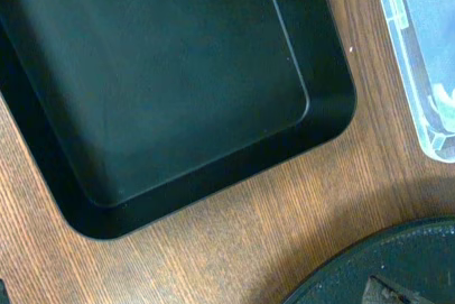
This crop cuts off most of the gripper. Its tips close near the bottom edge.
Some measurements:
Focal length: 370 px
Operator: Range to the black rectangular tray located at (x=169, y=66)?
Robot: 0.238 m.
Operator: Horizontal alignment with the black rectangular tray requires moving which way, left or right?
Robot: Easy: left.
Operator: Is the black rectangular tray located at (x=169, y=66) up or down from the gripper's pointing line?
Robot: You'd move up.
